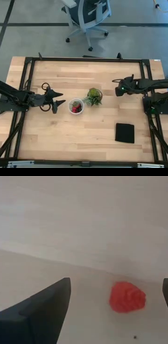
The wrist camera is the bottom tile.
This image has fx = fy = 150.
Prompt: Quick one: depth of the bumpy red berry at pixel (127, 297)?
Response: The bumpy red berry at pixel (127, 297) lies at roughly 13 centimetres from the camera.

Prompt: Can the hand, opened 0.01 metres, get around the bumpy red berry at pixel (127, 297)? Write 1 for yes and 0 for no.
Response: 0

